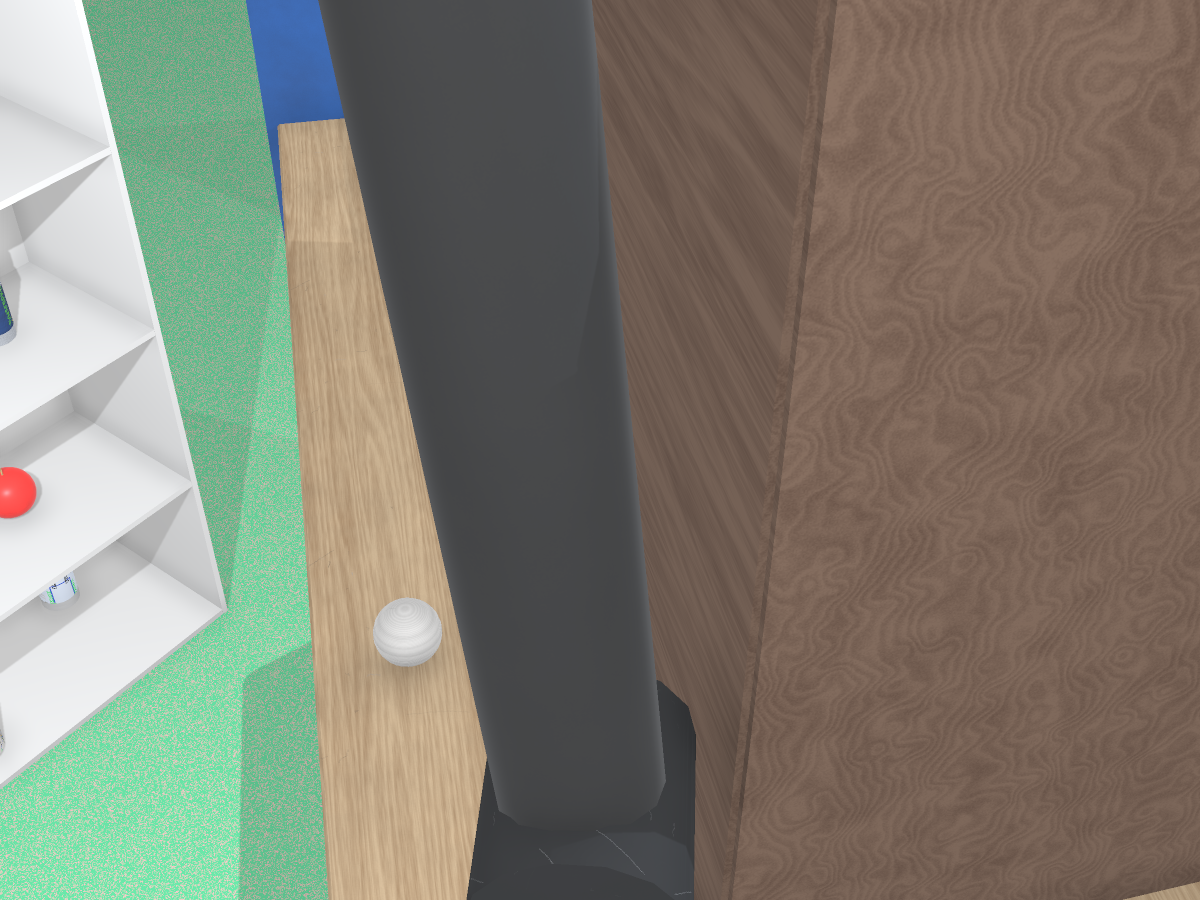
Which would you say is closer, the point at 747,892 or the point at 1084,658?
the point at 1084,658

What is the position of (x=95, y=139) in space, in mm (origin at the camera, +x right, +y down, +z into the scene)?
(-555, -342, 1617)

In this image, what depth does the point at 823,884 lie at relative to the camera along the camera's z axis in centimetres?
66.2

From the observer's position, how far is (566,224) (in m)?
0.364

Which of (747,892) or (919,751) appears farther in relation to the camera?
(747,892)

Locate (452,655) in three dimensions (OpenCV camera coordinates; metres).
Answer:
(-0.087, 0.121, 0.865)

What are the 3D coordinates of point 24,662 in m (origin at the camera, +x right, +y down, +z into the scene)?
(-0.793, 0.293, 2.025)

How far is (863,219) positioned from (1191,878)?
489 millimetres

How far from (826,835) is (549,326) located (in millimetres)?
343

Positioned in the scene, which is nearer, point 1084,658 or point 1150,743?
point 1084,658

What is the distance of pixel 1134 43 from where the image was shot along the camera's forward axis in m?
0.406

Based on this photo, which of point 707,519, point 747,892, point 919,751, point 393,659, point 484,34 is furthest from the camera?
point 393,659

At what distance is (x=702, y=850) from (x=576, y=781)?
20.1 cm

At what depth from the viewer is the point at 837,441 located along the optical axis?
47.9cm

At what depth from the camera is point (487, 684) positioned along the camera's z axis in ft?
1.569

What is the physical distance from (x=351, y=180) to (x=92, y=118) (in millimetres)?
491

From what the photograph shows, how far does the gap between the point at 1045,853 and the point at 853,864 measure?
104 mm

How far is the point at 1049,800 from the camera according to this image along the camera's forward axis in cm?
66.3

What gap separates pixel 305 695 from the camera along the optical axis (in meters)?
1.995

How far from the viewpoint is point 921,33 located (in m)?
0.387

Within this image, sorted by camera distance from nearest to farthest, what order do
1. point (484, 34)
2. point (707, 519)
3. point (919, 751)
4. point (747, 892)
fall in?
point (484, 34) < point (707, 519) < point (919, 751) < point (747, 892)

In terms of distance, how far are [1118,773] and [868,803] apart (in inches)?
4.90

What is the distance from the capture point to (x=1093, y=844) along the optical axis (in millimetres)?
700
